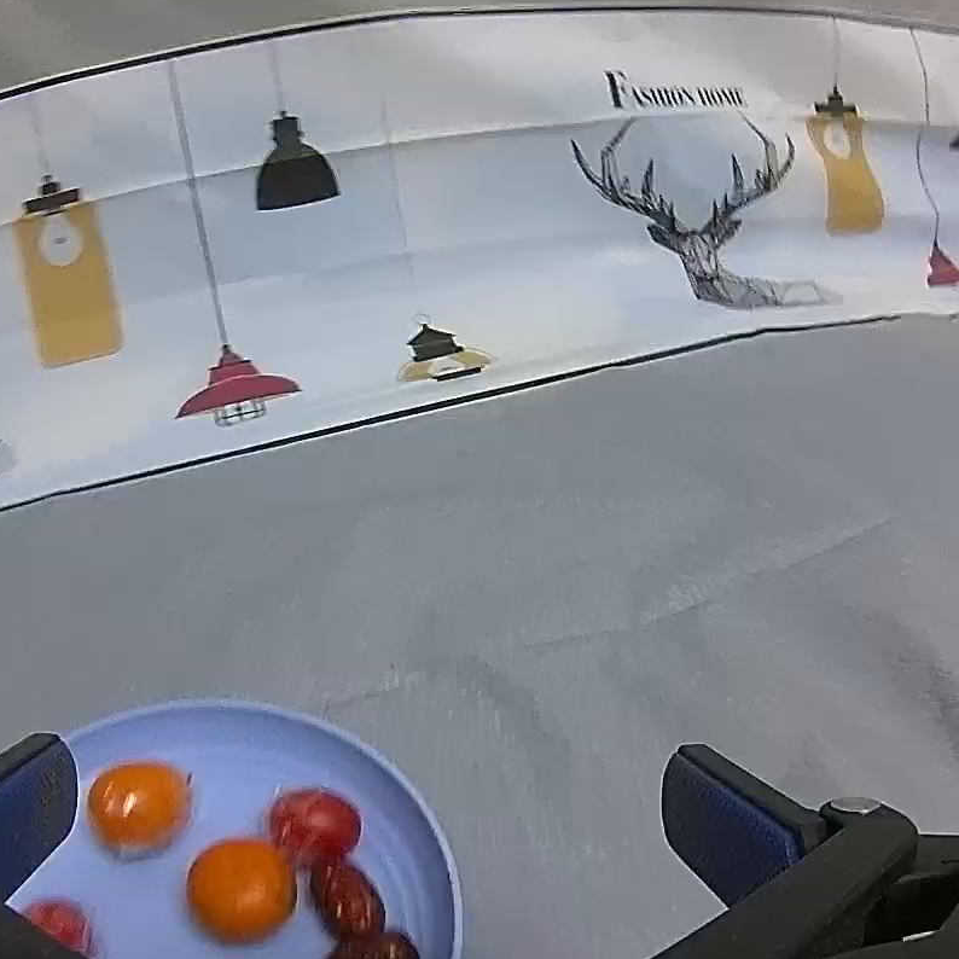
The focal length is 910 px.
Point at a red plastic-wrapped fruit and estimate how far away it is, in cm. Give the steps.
Location: (308, 823)
Opposite edges: (268, 827), (360, 827)
Size in pixels = 360 - 268 = 92 px
Physical size ≈ 3.3 cm
Distance from the camera = focal length * physical size / size in pixels = 910 * 3.3 / 92 = 32.6 cm
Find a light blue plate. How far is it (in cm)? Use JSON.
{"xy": [242, 751], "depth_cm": 35.8}
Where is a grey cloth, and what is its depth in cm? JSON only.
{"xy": [953, 571], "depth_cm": 39.3}
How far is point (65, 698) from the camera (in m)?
0.405
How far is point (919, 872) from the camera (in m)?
0.075
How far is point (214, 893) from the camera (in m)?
0.293
